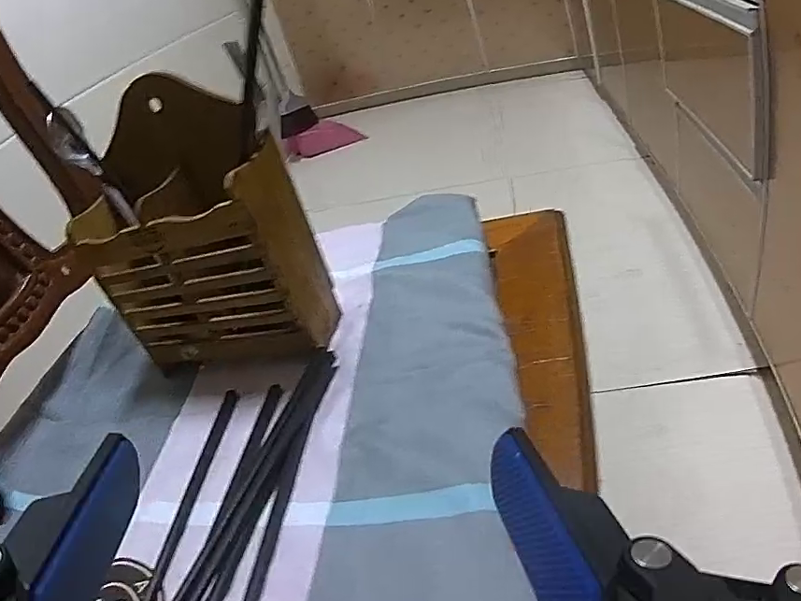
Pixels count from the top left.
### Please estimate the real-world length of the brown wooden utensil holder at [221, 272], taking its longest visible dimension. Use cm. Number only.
20.1

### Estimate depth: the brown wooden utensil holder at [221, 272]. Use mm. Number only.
344

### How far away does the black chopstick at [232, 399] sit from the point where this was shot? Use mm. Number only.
369

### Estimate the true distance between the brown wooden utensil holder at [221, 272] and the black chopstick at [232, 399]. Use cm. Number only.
8.6

